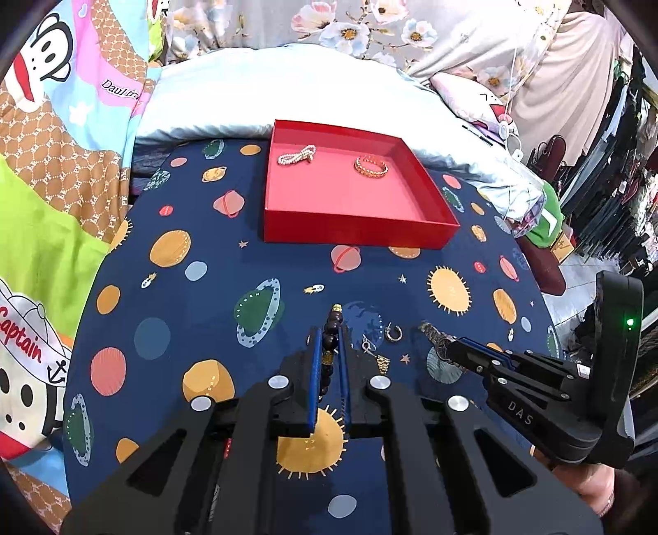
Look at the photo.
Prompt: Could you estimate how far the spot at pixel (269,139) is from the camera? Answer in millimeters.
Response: 407

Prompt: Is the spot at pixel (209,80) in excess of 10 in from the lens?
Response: yes

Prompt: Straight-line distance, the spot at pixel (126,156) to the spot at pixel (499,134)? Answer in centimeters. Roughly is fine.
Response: 140

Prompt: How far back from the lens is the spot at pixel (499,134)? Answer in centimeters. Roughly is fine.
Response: 90

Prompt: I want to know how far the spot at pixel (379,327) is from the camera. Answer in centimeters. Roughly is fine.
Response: 25

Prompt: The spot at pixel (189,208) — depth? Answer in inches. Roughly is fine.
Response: 11

